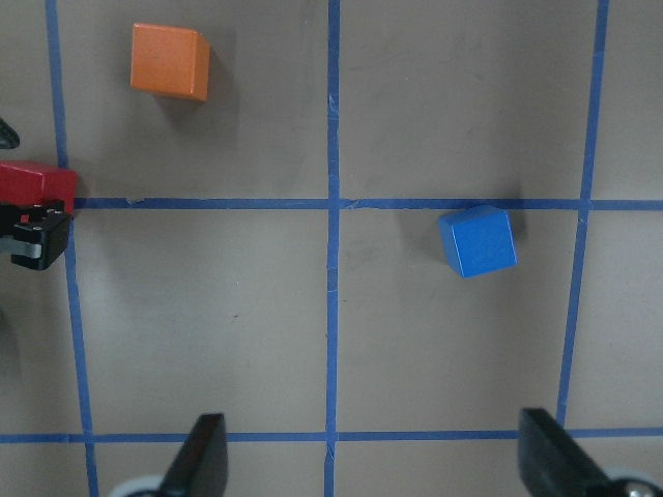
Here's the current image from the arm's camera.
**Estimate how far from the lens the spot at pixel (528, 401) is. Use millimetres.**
493

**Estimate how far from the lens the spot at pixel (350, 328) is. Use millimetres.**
473

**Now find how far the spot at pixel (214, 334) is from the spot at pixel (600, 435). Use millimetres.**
414

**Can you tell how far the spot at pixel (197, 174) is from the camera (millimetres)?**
440

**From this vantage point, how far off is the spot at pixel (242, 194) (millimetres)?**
445

